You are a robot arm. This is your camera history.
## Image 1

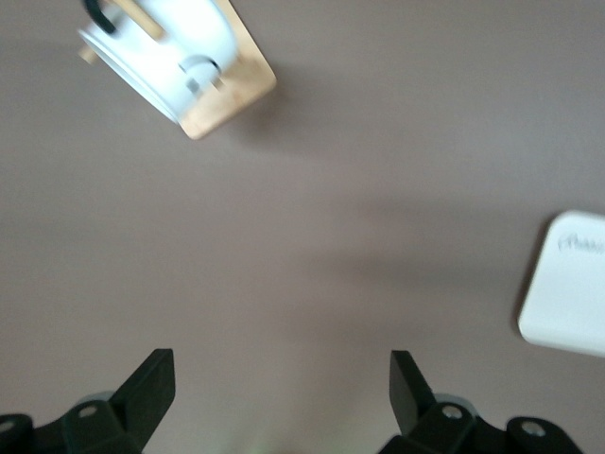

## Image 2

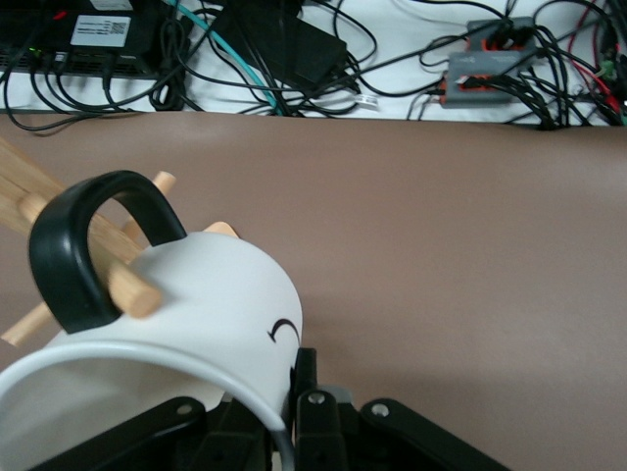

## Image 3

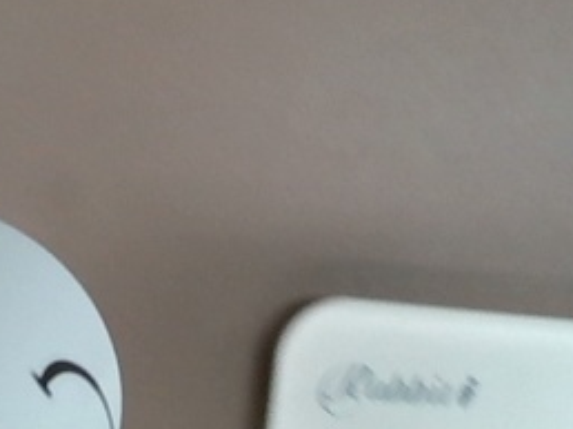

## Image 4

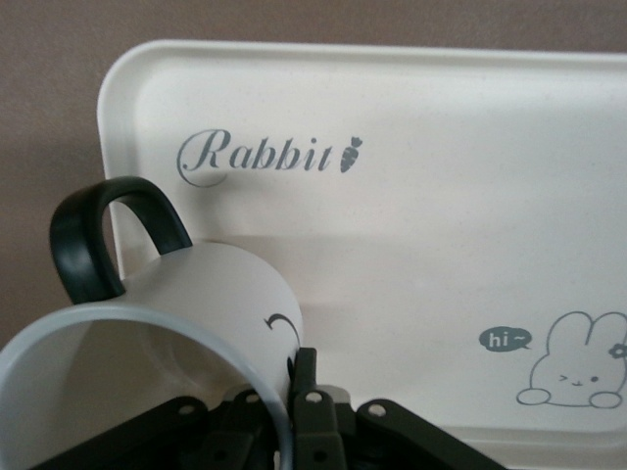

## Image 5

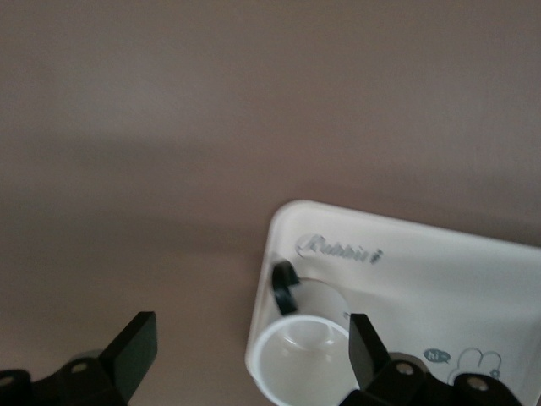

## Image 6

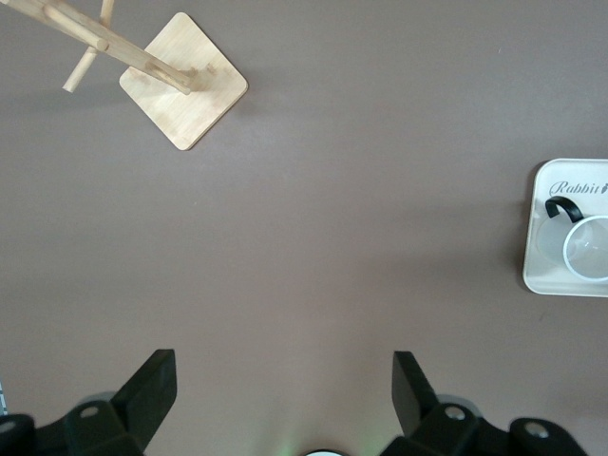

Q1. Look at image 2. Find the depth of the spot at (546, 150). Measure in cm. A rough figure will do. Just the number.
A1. 50

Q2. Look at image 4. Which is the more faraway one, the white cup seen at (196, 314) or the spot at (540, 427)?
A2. spot at (540, 427)

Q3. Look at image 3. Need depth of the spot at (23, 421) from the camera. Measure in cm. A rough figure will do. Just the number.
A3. 11

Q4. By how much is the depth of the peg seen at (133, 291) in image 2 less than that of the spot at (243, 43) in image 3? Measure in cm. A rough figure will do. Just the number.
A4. 33

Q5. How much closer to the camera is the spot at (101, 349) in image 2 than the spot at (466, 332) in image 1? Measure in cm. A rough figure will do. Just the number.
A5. 53

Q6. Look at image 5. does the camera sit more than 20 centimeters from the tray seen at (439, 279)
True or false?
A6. true

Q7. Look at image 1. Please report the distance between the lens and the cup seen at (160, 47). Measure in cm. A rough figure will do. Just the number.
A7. 27

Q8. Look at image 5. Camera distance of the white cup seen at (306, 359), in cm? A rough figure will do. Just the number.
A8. 35

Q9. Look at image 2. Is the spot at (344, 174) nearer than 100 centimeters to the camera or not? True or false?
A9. true

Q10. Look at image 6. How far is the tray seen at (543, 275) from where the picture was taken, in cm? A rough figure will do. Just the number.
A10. 60

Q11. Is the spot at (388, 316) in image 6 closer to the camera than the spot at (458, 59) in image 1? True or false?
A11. false

